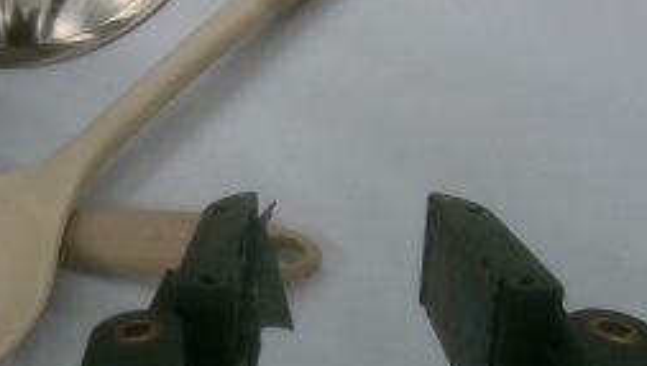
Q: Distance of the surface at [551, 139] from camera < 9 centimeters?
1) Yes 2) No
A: 2) No
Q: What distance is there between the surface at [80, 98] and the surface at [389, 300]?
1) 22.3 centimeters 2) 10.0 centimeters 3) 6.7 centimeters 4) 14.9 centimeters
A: 4) 14.9 centimeters
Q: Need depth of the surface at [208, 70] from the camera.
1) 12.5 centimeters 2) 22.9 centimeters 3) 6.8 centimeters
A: 2) 22.9 centimeters
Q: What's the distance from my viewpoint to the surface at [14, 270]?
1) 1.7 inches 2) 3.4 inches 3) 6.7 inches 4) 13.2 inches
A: 3) 6.7 inches
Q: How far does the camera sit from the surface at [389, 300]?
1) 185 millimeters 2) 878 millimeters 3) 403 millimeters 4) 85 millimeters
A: 1) 185 millimeters
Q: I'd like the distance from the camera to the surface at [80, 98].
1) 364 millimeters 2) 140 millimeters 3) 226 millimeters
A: 3) 226 millimeters
